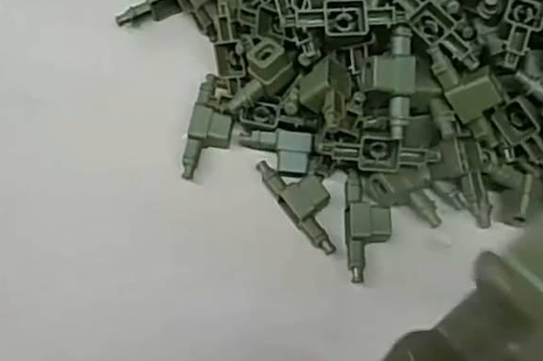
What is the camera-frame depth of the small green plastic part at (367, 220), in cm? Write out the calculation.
Edges: (357, 172), (357, 283)
Real span parallel to the image plane ≈ 6.5 cm
Apparent span = 283 - 172 = 111 px
Focal length ≈ 670 px
Depth = focal length · real span / apparent span = 670 · 6.5 / 111 = 39.2 cm
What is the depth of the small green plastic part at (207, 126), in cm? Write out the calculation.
Edges: (211, 73), (190, 179)
Real span parallel to the image plane ≈ 6.6 cm
Apparent span = √((211 - 190)² + (179 - 73)²) = 108 px
Depth = focal length · real span / apparent span = 670 · 6.6 / 108 = 40.9 cm
